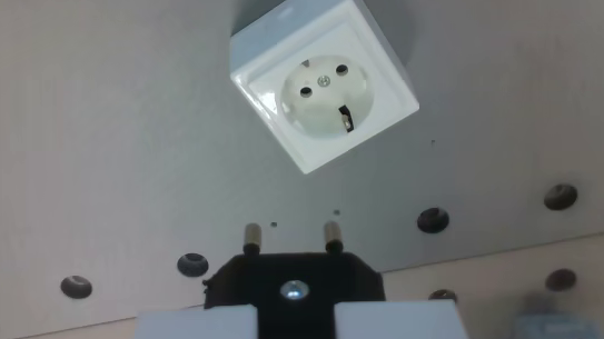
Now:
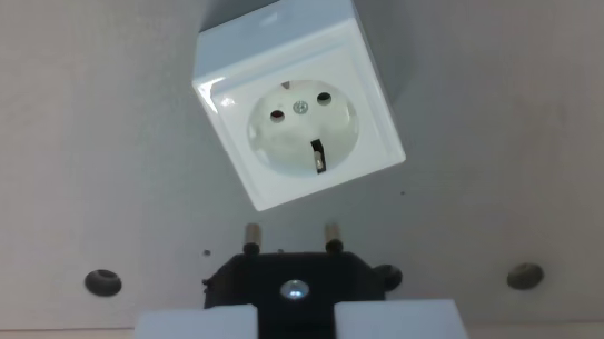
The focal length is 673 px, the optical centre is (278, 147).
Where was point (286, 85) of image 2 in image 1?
[306, 63]
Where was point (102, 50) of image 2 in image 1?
[155, 67]
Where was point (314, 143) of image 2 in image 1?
[341, 109]
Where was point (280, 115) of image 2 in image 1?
[309, 90]
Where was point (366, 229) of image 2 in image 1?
[407, 179]
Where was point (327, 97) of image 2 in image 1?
[344, 68]
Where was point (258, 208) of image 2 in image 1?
[305, 171]
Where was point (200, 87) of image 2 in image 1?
[238, 79]
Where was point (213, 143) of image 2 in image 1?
[260, 128]
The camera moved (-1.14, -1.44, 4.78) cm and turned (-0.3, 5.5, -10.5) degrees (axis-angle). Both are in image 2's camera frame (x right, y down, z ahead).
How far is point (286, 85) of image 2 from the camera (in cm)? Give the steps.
Match in image 1: (306, 63)
Lens distortion: small
Without the rotation = (306, 63) rotated by (0.3, -5.5, 10.5) degrees = (257, 60)
Parallax in x = 257 - 286 = -29 px
Pixels from centre = 257 - 278 = -21 px
Depth = (focal length * move right - pixels from centre * move ahead) / parallax = (673 * (-1.14) - (-21) * 4.78) / (-29) = (-767.22 - (-100.38)) / (-29) = -666.84 / (-29) = 23.0 cm
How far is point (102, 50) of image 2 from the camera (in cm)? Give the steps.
Match in image 1: (155, 67)
Lens distortion: small
Without the rotation = (155, 67) rotated by (0.3, -5.5, 10.5) degrees = (105, 34)
Parallax in y = 34 - 50 = -16 px
Pixels from centre = 34 - 147 = -113 px
Depth = (focal length * move down - pixels from centre * move ahead) / parallax = (673 * (-1.44) - (-113) * 4.78) / (-16) = (-969.12 - (-540.14)) / (-16) = -428.98 / (-16) = 26.8 cm
